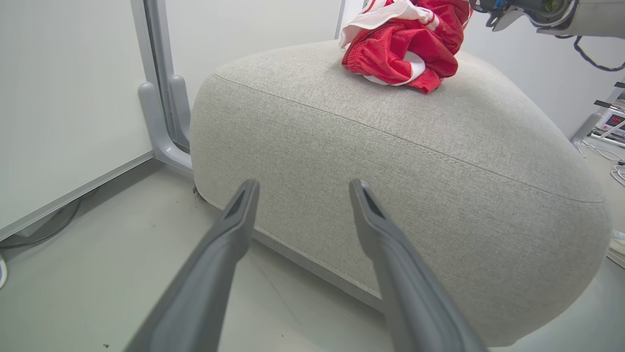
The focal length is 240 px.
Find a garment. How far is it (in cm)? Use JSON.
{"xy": [402, 37], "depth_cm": 28.0}
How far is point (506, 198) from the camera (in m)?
0.220
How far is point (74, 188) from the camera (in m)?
0.448
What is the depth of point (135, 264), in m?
0.431
